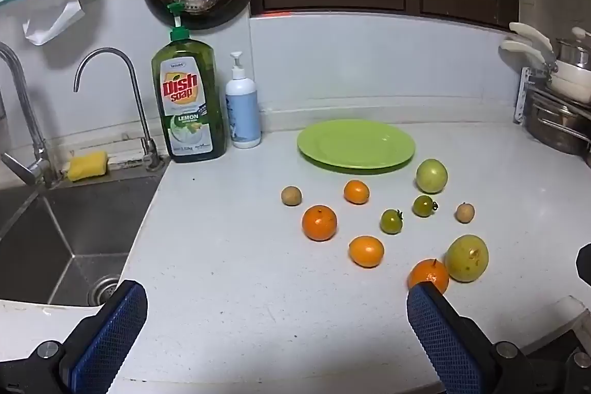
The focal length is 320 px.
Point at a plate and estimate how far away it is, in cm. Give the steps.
Position in the image: (350, 142)
Edges: (297, 141), (414, 147)
Size in the image = √((414 - 297)² + (147 - 141)²) = 117 px
True size ≈ 21.7 cm
Distance from the camera = focal length · true size / size in the image = 320 · 21.7 / 117 = 59.4 cm
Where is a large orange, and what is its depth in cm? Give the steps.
Position in the image: (319, 221)
Edges: (319, 204), (319, 240)
Size in the image = 240 - 204 = 36 px
True size ≈ 4.1 cm
Distance from the camera = focal length · true size / size in the image = 320 · 4.1 / 36 = 36.4 cm
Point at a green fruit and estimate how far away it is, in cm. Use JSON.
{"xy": [433, 177], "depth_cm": 41.2}
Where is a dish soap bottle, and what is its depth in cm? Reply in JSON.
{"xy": [188, 98], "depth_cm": 50.9}
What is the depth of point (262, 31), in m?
0.574
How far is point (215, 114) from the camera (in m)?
0.547
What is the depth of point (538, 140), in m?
0.593
